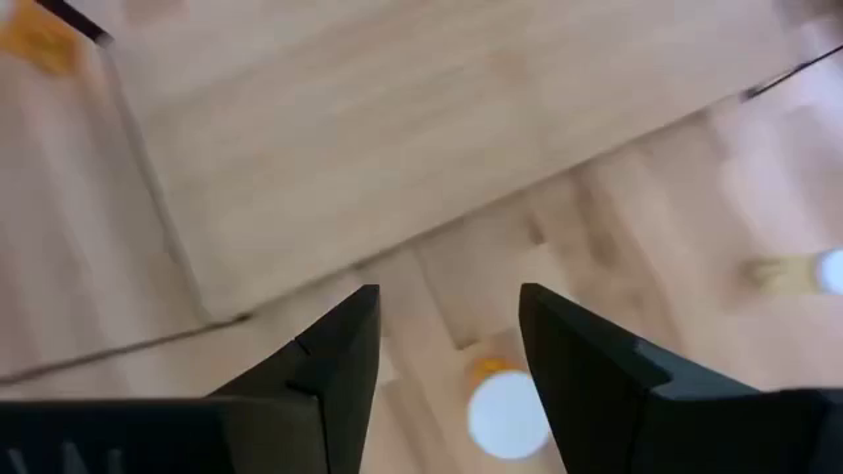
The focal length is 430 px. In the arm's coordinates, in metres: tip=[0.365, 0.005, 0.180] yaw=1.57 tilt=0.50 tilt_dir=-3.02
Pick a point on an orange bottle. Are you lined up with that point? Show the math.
Orange bottle: at (507, 408)
Where the gripper would land: (451, 298)
Error right in the image ≈ 0.028 m
Error up in the image ≈ -0.057 m
Image right, in the arm's axes = (cos(yaw), sin(yaw)) = (cos(1.57), sin(1.57)) = (0.001, 1.000)
Image up, in the arm's axes = (-sin(yaw), cos(yaw)) = (-1.000, 0.001)
Move = error right * image right + error up * image up = 0.028 * (0.001, 1.000) + (-0.057) * (-1.000, 0.001) = (0.057, 0.028) m
New position = tip + move = (0.365, 0.005) + (0.057, 0.028) = (0.422, 0.033) m
Distance to move = sqrt(0.057^2 + 0.028^2) = 0.064 m
Lined up (within 0.02 m)? 0.064 >= 0.02, so no
